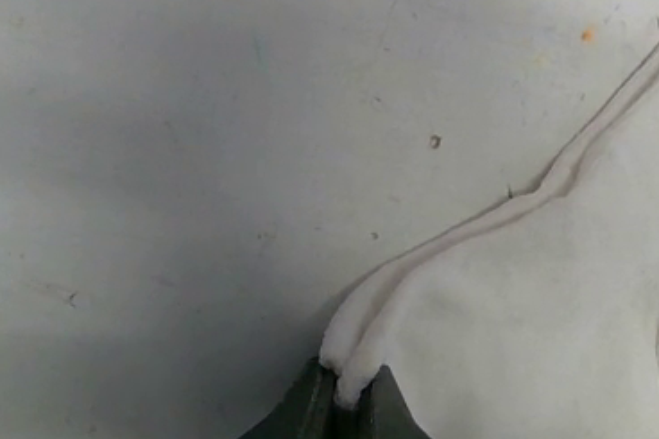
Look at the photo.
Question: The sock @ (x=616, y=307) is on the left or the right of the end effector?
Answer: Right.

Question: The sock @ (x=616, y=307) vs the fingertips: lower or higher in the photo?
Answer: Higher.

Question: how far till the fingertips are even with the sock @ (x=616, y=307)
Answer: 0.037 meters.

